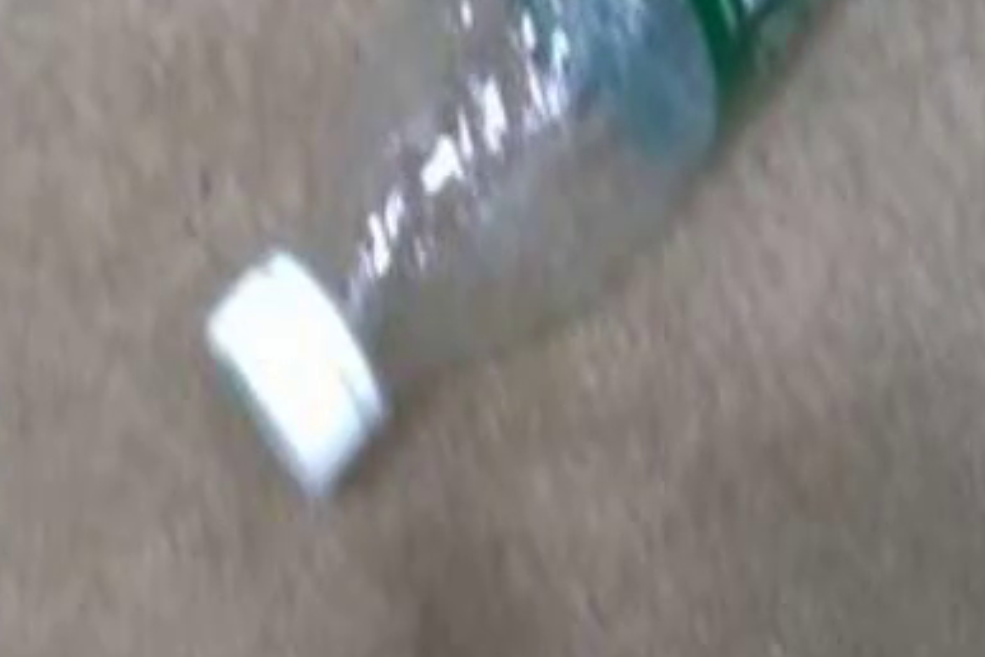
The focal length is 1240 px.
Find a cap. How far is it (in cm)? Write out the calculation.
Position in the image: (293, 373)
Endpoints: (247, 406), (356, 336)
Span in the image = sqrt((356 - 247)^2 + (406 - 336)^2) = 130 px
Real span ≈ 2.1 cm
Depth = focal length * real span / span in the image = 1240 * 2.1 / 130 = 20.0 cm
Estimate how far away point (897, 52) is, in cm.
25.2
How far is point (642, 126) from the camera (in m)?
0.231
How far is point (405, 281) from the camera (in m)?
0.230
